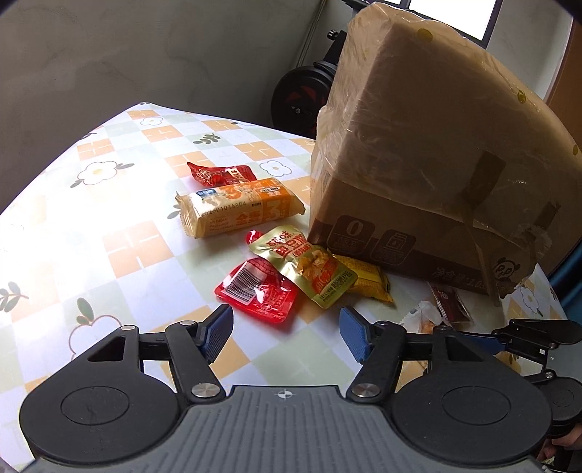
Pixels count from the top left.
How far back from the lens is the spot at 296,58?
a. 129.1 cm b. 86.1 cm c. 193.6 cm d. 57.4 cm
a
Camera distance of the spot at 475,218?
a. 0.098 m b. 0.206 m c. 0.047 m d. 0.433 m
b
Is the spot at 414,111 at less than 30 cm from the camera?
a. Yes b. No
a
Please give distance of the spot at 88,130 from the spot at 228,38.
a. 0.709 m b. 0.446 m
a
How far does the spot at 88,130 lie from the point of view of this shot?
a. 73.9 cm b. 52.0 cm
a
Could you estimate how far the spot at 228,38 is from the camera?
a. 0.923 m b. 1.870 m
a
